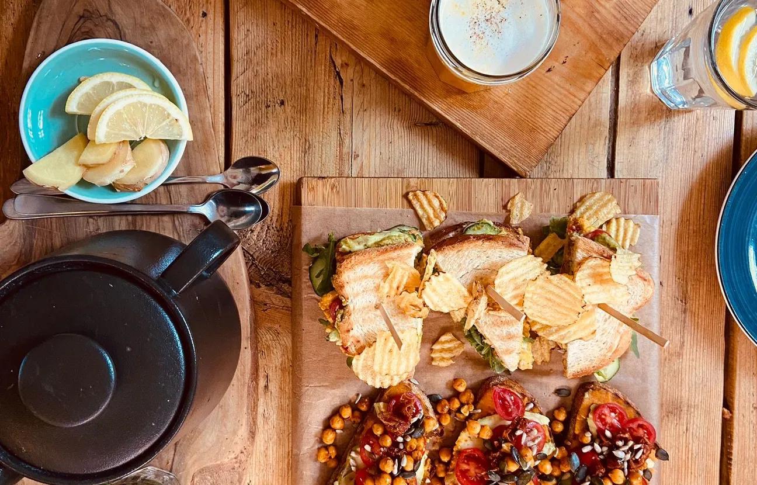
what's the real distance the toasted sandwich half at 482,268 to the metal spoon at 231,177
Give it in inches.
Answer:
6.2
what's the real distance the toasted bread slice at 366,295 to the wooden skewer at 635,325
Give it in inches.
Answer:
6.0
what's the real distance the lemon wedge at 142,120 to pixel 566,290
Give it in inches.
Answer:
9.9
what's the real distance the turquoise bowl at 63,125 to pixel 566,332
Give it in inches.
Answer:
12.1
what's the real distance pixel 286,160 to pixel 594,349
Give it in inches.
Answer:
8.6
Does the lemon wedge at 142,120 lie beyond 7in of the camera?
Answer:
yes
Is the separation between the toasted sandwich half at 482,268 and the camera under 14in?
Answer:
no
